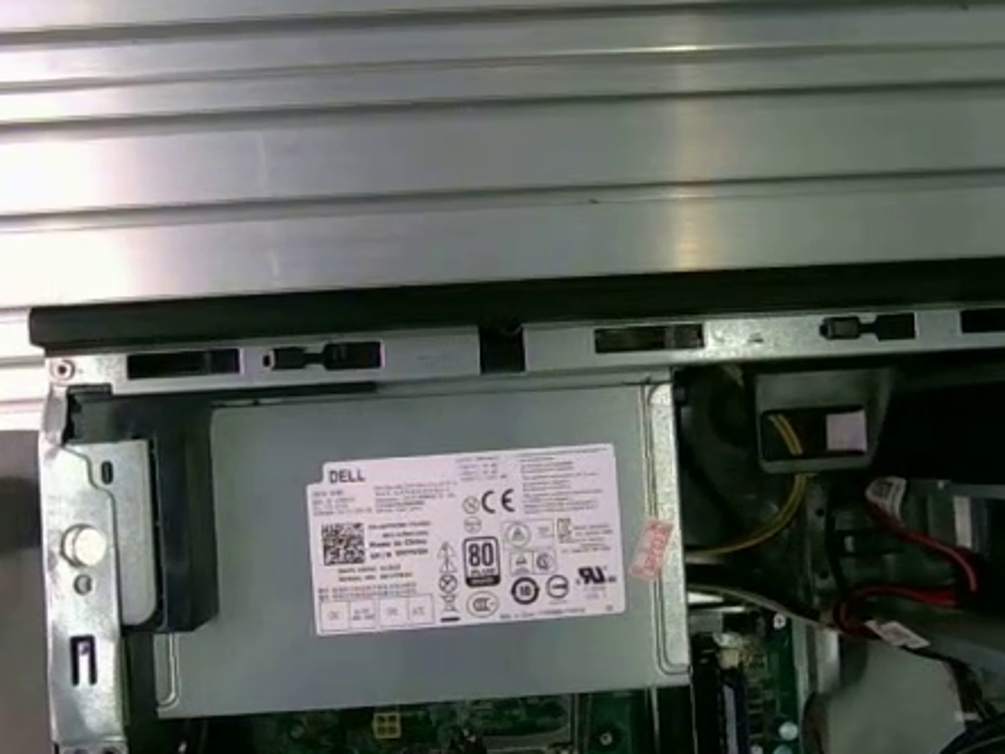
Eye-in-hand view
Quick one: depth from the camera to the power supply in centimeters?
About 22.4 centimeters
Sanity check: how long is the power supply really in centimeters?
About 11.4 centimeters
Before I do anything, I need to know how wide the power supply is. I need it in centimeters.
About 7.6 centimeters
